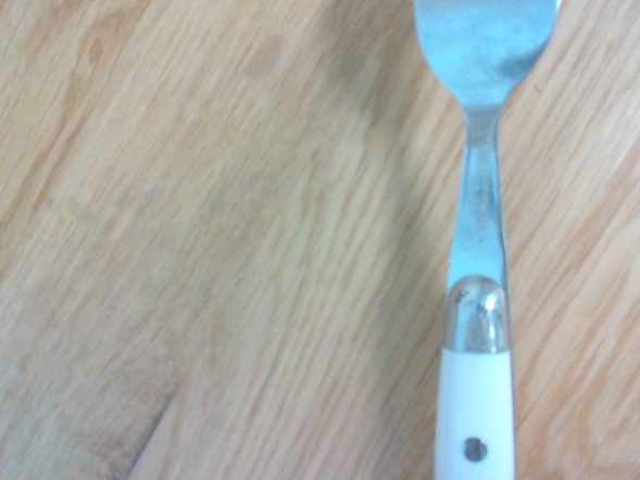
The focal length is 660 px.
Question: Need depth of the spot at (68, 216) from the camera. [centimeters]
Answer: 15.5 cm

Question: What depth would a depth sensor at the camera report for the spot at (188, 26) in centimeters?
Answer: 15.2 cm

Question: Estimate the camera's range to the spot at (199, 346). [centimeters]
Answer: 15.2 cm

Question: Let me know the depth of the spot at (374, 160). [centimeters]
Answer: 14.8 cm

Question: Between the spot at (188, 26) and the spot at (199, 346), what's the distance in centimeters?
Answer: 7.4 cm

Question: Estimate the camera's range to the spot at (393, 29). [centimeters]
Answer: 14.8 cm

